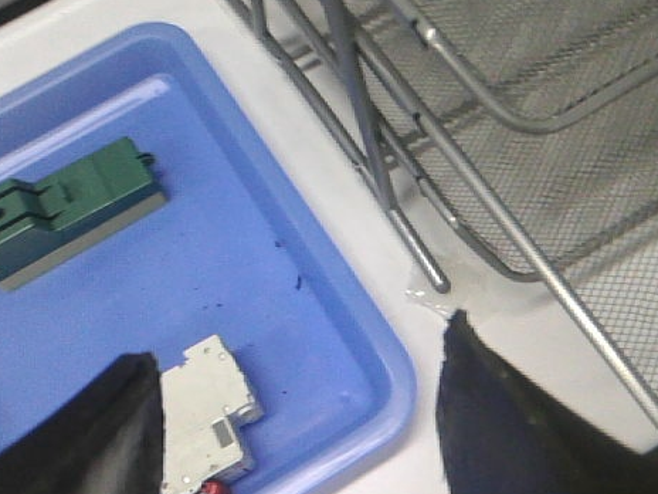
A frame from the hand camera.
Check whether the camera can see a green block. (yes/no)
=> yes
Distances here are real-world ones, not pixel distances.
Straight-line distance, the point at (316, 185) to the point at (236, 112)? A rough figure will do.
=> roughly 7 cm
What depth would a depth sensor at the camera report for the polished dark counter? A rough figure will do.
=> not in this picture
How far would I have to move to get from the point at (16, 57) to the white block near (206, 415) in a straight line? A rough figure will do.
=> roughly 34 cm
